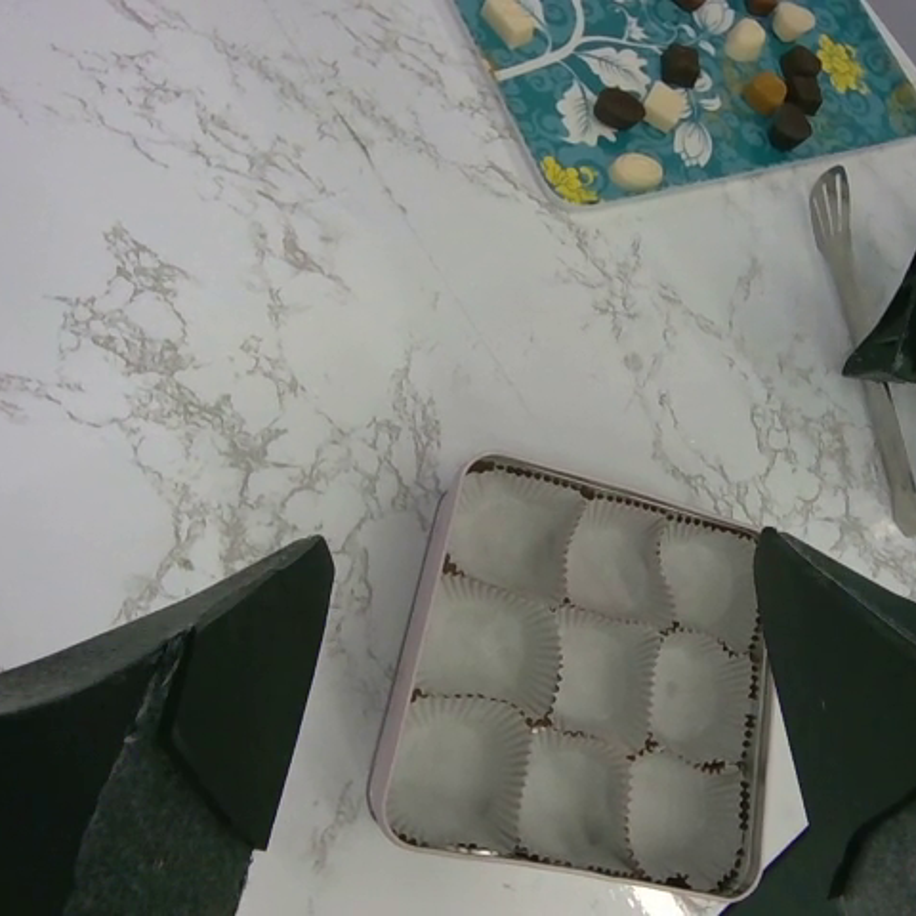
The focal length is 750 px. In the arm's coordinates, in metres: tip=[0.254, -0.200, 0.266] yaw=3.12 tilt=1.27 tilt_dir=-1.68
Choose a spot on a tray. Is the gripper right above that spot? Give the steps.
Tray: pixel (556, 771)
Spot straight below the gripper: (414, 667)
Offset right in the image ≈ 0.072 m
Offset up in the image ≈ -0.044 m
Image right, in the arm's axes = (cos(yaw), sin(yaw)) = (cos(3.12), sin(3.12)) = (-1.000, 0.022)
Image up, in the arm's axes = (-sin(yaw), cos(yaw)) = (-0.022, -1.000)
Move = offset right · image right + offset up · image up = 0.072 · (-1.000, 0.022) + (-0.044) · (-0.022, -1.000) = (-0.071, 0.046) m
Goal = tip + move = (0.254, -0.200) + (-0.071, 0.046) = (0.183, -0.154) m
Distance to move = √((-0.071)² + 0.046²) = 0.085 m
Lined up (within 0.02 m)? 0.085 ≥ 0.02, so no
